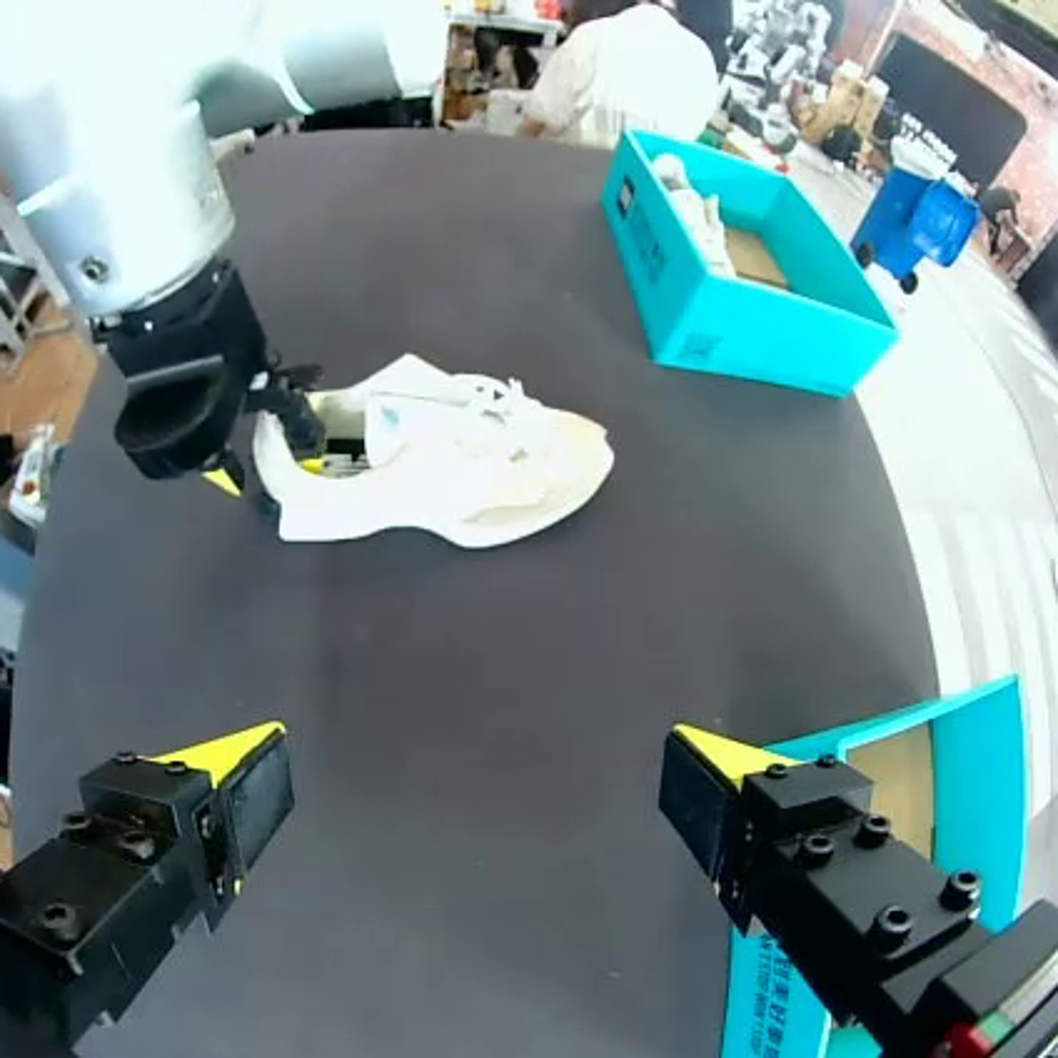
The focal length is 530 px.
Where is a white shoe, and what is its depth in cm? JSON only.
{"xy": [470, 460], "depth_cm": 36.1}
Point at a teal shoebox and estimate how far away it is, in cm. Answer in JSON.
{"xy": [812, 335], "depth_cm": 46.8}
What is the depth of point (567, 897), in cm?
33.3
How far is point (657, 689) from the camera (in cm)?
40.4
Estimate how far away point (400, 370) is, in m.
0.374
